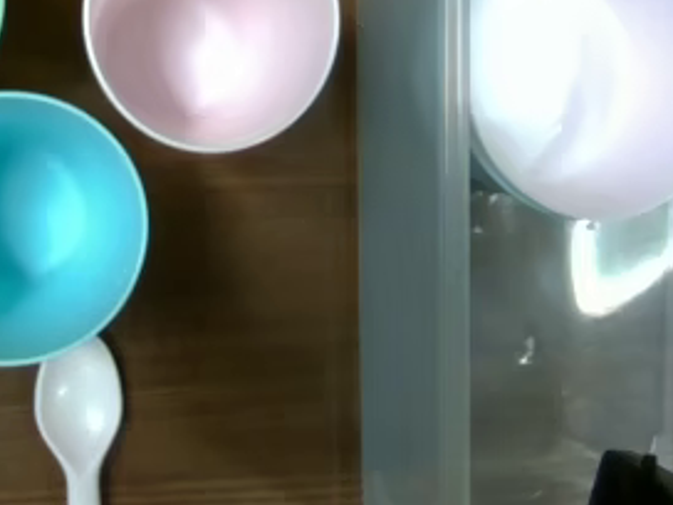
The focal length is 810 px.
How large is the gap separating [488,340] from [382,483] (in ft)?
0.262

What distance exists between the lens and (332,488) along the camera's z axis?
35.0 centimetres

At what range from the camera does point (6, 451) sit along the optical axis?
0.297 meters

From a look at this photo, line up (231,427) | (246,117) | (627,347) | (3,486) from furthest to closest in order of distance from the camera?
(627,347) → (231,427) → (3,486) → (246,117)

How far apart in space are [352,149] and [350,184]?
14 mm

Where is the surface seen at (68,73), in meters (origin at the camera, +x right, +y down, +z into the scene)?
(-0.101, -0.068, 0.290)

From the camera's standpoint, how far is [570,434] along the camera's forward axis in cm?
39.1

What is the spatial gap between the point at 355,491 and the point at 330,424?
0.032 meters

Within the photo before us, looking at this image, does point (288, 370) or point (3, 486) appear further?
point (288, 370)

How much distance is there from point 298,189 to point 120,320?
0.089 metres

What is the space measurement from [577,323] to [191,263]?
181mm

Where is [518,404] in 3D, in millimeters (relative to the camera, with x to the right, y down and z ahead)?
(79, 67, 379)

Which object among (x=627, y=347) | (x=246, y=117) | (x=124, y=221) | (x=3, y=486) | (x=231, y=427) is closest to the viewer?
(x=124, y=221)

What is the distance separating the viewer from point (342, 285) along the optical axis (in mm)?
341

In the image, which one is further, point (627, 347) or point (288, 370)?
point (627, 347)

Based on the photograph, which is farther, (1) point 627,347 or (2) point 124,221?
(1) point 627,347

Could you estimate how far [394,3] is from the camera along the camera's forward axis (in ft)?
0.955

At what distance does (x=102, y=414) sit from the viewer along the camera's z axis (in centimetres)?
30.3

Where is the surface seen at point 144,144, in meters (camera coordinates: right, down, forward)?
(-0.075, -0.042, 0.304)

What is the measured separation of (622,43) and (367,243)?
13.4cm

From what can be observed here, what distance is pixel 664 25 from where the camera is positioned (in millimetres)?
332

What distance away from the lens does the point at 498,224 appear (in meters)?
0.365

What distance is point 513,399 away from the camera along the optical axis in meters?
0.378
